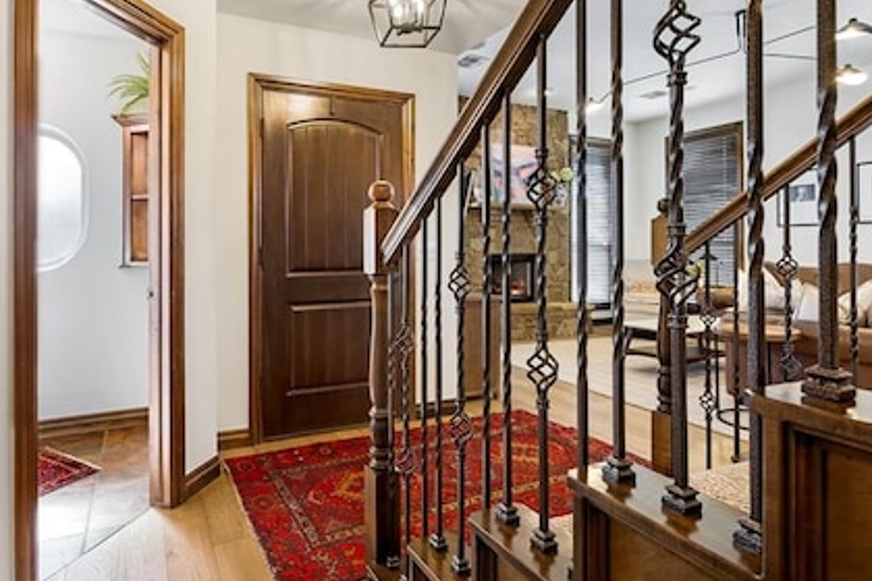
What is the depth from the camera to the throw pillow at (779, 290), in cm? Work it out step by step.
Edges: (767, 265), (767, 309)
Actual size parallel to the image plane ≈ 31.5 cm
Size in pixels = 309 - 265 = 44 px
Focal length ≈ 580 px
Distance = focal length × actual size / size in pixels = 580 × 31.5 / 44 = 415.2 cm
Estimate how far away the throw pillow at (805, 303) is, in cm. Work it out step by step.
Edges: (807, 283), (804, 322)
Actual size parallel to the image plane ≈ 27.2 cm
Size in pixels = √((807 - 804)² + (322 - 283)²) = 39 px
Distance = focal length × actual size / size in pixels = 580 × 27.2 / 39 = 404.5 cm
